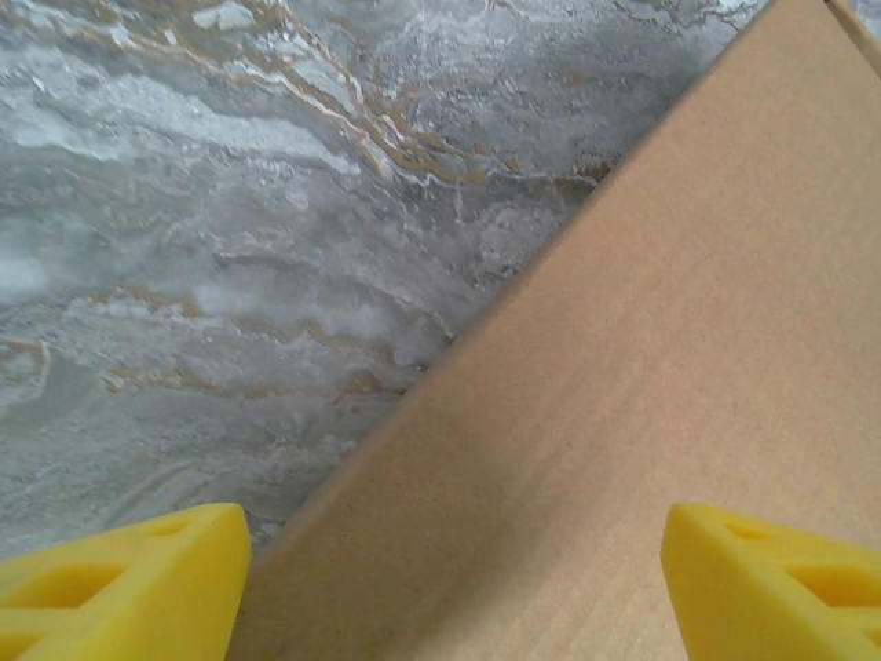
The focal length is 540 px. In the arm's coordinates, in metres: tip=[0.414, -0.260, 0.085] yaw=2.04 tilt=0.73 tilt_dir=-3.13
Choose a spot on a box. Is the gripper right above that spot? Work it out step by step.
Box: at (683, 351)
Where the gripper would land: (430, 524)
Offset right in the image ≈ 0.066 m
Offset up in the image ≈ 0.037 m
Image right, in the arm's axes = (cos(yaw), sin(yaw)) = (cos(2.04), sin(2.04)) = (-0.452, 0.892)
Image up, in the arm's axes = (-sin(yaw), cos(yaw)) = (-0.892, -0.452)
Move = offset right · image right + offset up · image up = 0.066 · (-0.452, 0.892) + 0.037 · (-0.892, -0.452) = (-0.063, 0.042) m
Target = tip + move = (0.414, -0.260) + (-0.063, 0.042) = (0.351, -0.218) m
Length of the move = √((-0.063)² + 0.042²) = 0.076 m
Lined up (within 0.02 m)? 0.076 ≥ 0.02, so no
